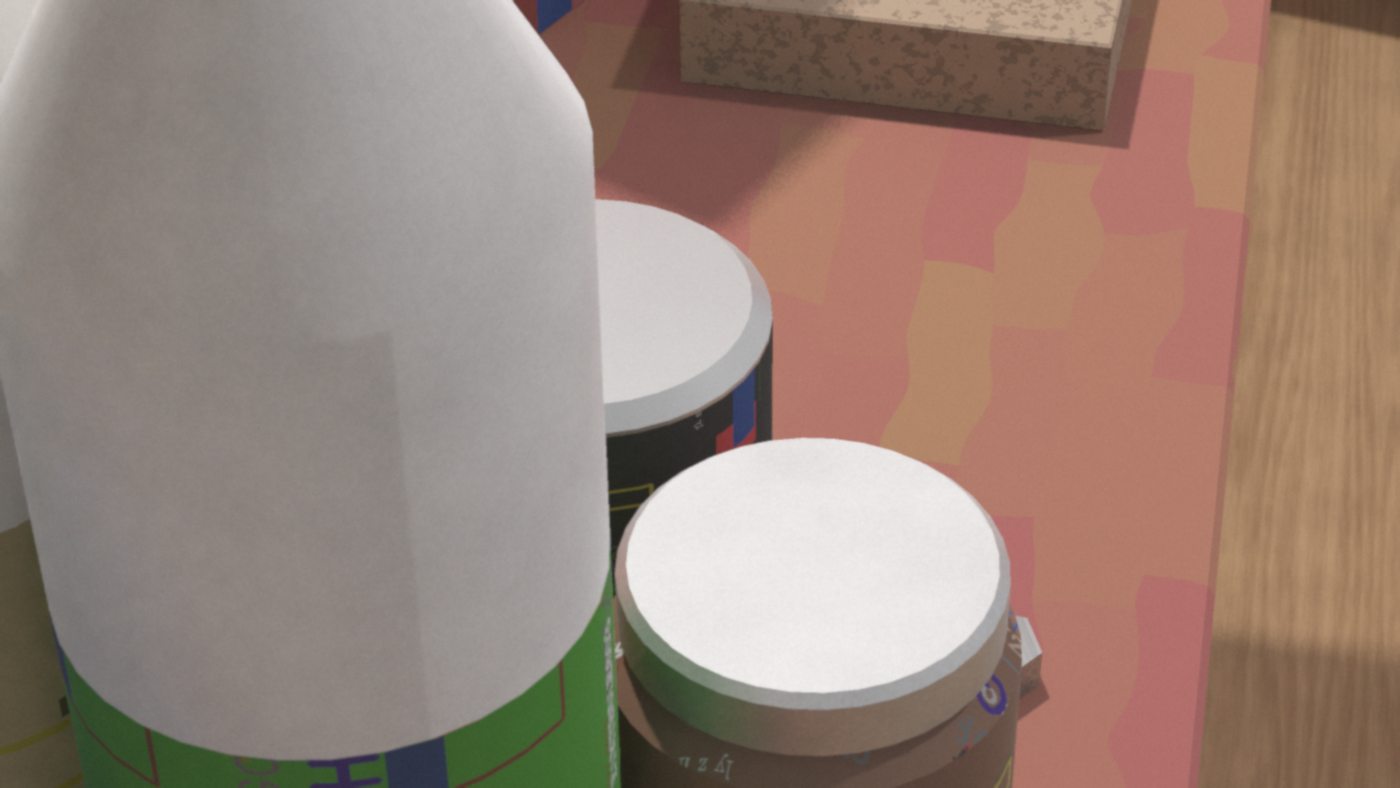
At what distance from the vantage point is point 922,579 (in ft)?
1.709

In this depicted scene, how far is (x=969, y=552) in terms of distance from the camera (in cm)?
52.6

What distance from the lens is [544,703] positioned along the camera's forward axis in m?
0.461

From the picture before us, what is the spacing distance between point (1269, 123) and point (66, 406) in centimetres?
192.8

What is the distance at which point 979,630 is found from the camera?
0.512m

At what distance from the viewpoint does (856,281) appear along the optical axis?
0.785 metres

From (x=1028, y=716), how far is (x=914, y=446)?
0.093 meters

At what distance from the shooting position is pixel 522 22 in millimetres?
425

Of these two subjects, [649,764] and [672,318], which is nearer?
[649,764]

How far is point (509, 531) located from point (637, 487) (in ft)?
0.503

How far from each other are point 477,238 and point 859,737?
0.140 metres

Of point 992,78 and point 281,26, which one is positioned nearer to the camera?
point 281,26

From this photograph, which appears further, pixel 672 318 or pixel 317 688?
pixel 672 318

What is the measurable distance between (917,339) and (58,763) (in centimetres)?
30.7

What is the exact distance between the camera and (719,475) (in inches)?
21.35

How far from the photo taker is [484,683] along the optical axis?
1.467 ft

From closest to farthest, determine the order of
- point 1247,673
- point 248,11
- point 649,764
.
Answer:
point 248,11 → point 649,764 → point 1247,673

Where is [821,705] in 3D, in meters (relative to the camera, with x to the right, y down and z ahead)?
(0.020, 0.051, 0.500)

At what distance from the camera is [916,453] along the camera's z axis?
0.732m

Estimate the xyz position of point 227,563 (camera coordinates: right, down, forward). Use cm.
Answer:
(-6.5, 2.3, 42.0)

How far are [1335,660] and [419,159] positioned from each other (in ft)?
4.932

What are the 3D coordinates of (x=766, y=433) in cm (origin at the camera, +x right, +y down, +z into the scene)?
(1.3, 0.8, 61.1)

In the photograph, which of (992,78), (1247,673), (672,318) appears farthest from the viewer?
(1247,673)
